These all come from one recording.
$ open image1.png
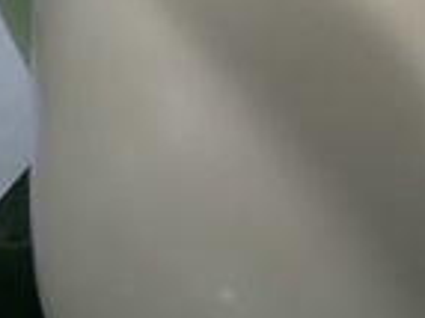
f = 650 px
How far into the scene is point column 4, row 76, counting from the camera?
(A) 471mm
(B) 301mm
B
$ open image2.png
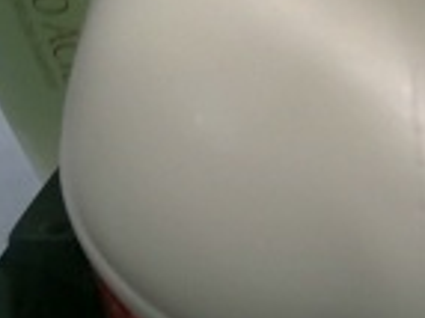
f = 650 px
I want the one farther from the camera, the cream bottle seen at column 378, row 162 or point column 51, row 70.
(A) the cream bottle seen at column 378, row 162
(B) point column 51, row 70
B
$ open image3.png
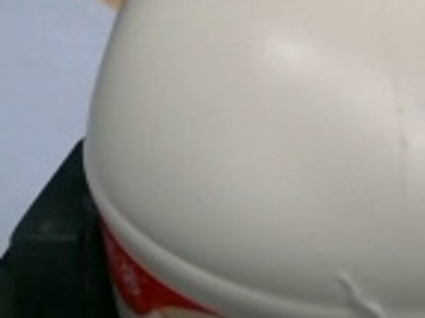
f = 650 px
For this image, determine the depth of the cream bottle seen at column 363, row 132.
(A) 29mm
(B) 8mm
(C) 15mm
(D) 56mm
D
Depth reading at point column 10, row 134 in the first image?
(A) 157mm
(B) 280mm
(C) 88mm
B
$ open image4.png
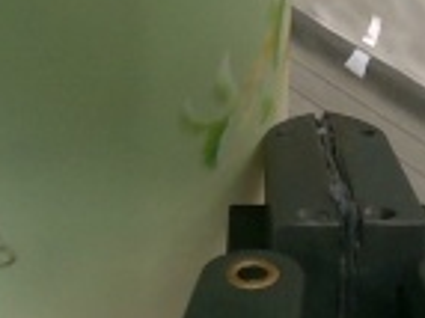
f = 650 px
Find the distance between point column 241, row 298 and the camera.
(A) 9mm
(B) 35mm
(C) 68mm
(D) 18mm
C
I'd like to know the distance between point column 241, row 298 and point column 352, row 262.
20mm
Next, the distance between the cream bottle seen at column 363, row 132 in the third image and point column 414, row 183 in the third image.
6mm
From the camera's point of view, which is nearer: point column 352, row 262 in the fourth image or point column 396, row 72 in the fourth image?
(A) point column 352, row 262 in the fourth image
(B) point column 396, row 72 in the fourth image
A
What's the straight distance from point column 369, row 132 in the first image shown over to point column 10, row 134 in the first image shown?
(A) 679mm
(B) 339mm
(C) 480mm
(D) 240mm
D
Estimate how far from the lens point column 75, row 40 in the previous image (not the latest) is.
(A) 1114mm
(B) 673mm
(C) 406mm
C
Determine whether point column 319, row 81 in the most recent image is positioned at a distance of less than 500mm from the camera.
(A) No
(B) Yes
B
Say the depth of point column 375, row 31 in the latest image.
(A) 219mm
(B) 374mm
A
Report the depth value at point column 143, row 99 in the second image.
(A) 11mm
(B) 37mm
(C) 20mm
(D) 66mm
D
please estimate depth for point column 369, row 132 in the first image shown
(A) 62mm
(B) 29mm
A
